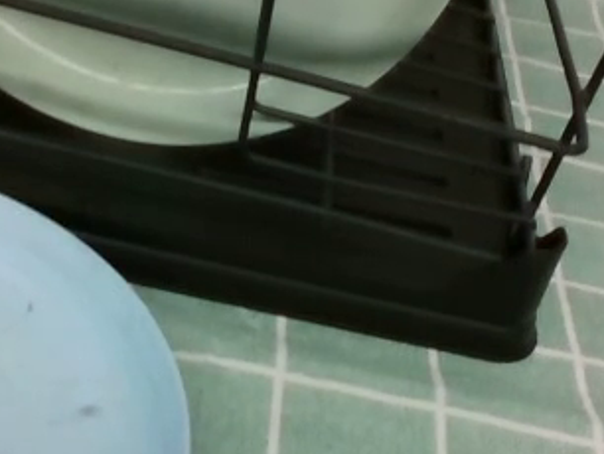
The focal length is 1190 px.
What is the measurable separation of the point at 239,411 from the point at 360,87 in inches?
4.29

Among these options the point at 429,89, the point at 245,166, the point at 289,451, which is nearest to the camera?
the point at 289,451

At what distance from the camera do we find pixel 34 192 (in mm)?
367

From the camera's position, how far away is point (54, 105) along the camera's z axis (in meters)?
0.383

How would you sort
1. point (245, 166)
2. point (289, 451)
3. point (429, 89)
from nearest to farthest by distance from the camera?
point (289, 451) < point (245, 166) < point (429, 89)

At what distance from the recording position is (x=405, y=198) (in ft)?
1.361

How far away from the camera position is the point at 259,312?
37.6cm

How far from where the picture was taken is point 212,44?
384 millimetres

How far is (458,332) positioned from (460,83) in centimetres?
14.0

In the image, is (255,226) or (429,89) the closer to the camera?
(255,226)

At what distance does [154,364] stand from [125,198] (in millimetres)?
66

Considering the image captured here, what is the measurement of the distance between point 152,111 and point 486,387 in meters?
0.138

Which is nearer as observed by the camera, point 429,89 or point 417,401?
point 417,401

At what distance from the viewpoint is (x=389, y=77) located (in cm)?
47.7

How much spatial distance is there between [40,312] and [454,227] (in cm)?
14.5

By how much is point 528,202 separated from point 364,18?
93 mm

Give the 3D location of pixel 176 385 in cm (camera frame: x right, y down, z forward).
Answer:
(-3.4, 4.3, 32.1)

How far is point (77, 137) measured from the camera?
1.277ft

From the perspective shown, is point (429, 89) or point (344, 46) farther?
point (429, 89)

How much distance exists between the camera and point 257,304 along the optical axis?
377mm

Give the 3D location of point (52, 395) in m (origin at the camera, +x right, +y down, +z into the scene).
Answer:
(-0.069, 0.047, 0.326)

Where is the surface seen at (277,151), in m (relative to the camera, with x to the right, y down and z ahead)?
(-0.009, -0.026, 0.416)

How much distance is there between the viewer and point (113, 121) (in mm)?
386
